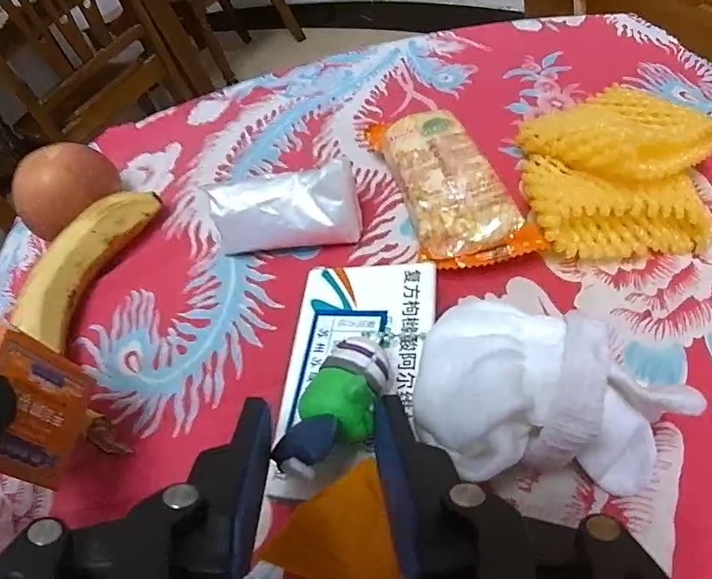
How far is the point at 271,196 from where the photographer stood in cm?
19.9

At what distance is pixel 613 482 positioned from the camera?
0.389 feet

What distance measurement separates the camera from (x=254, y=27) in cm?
184.0

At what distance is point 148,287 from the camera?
22.9cm

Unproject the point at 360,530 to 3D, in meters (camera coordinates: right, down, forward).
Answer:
(0.002, 0.061, 0.106)

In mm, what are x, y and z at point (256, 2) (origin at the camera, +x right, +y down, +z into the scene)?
(-408, -1248, 1693)

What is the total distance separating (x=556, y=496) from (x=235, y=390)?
12.7 centimetres

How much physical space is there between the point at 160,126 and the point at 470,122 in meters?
0.248

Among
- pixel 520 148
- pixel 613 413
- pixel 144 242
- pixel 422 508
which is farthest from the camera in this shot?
pixel 144 242

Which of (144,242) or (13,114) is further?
(13,114)

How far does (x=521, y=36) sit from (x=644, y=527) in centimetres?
31.7

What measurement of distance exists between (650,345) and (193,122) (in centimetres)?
33.1

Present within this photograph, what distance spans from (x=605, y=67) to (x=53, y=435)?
352 mm

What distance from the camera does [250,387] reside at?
179mm

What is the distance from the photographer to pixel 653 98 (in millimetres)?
186

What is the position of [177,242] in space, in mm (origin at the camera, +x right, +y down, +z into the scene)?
(-100, -26, 245)

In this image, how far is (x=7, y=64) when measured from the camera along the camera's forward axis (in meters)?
0.666

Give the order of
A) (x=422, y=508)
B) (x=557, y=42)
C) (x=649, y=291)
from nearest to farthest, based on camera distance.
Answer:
(x=422, y=508), (x=649, y=291), (x=557, y=42)

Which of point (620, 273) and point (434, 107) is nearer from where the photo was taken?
point (620, 273)

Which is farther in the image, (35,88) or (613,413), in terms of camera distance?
(35,88)

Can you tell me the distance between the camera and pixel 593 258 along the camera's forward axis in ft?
0.559

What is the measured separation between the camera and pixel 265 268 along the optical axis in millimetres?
214

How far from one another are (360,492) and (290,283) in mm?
115
